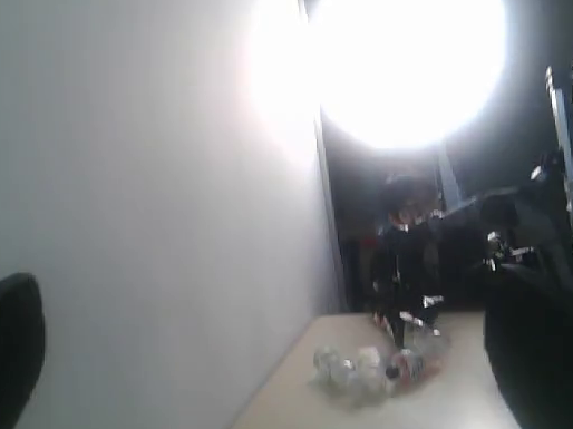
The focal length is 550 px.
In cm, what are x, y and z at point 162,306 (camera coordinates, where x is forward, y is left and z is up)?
(99.1, 22.4, -16.6)

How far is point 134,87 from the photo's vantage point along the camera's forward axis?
0.99 metres

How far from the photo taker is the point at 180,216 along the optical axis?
1.10m

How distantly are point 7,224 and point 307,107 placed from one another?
1756 mm

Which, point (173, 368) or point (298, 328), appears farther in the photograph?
point (298, 328)

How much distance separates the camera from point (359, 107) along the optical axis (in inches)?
102.37

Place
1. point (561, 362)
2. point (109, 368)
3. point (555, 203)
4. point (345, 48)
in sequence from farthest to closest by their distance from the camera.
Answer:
1. point (345, 48)
2. point (555, 203)
3. point (109, 368)
4. point (561, 362)

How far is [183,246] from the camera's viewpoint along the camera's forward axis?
3.610 ft

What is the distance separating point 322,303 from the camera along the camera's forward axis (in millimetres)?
2140

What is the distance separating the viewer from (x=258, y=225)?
154.7 cm

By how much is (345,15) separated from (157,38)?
157.5cm

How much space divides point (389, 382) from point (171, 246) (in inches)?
25.00

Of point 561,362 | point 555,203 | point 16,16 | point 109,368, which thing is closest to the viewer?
point 561,362

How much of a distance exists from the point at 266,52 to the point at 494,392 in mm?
1220

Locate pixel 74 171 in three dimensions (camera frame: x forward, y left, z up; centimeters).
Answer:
(79.2, 31.0, 6.4)

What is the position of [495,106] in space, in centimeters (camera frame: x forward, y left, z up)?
(259.5, -97.5, 50.7)

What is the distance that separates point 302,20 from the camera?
2.42 m

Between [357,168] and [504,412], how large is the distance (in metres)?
1.70

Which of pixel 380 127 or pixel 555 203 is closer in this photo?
pixel 555 203

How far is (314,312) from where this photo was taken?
201.7 centimetres

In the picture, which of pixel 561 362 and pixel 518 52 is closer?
pixel 561 362

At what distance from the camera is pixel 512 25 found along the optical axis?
2.73m

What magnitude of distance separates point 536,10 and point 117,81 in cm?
246.1
